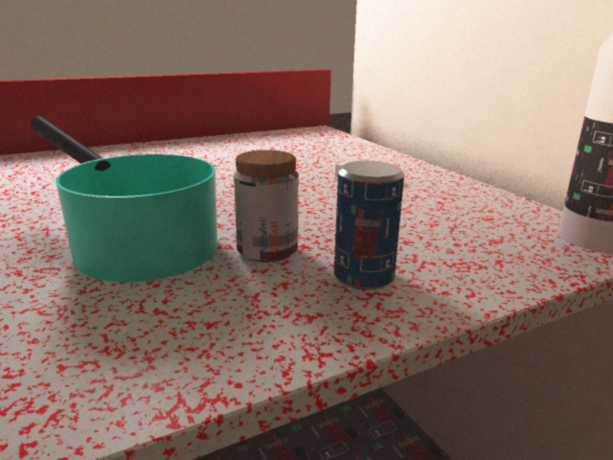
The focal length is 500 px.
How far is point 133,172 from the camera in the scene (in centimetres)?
64.2

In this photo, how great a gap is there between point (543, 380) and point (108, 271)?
2.677 feet

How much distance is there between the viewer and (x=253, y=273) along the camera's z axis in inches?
21.58

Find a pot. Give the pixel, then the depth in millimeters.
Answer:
(135, 222), 500 millimeters

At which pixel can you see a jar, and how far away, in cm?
(266,205), 54.0 cm

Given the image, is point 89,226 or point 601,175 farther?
point 601,175

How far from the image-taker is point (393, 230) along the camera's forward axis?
49.8 cm

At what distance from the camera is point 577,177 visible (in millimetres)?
616

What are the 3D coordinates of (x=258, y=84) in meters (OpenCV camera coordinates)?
(-0.115, -0.344, 1.186)

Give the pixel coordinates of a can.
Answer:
(368, 223)

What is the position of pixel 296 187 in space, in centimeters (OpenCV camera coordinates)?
(-1.1, -4.8, 55.7)

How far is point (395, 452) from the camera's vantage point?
4.100 ft

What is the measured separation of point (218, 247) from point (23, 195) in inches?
14.69

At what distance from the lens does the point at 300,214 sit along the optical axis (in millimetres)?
716

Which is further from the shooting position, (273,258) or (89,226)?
(273,258)

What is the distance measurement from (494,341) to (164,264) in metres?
0.34

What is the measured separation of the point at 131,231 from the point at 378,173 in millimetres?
252

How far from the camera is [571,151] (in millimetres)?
815

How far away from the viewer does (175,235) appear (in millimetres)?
524

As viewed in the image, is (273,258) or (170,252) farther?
(273,258)
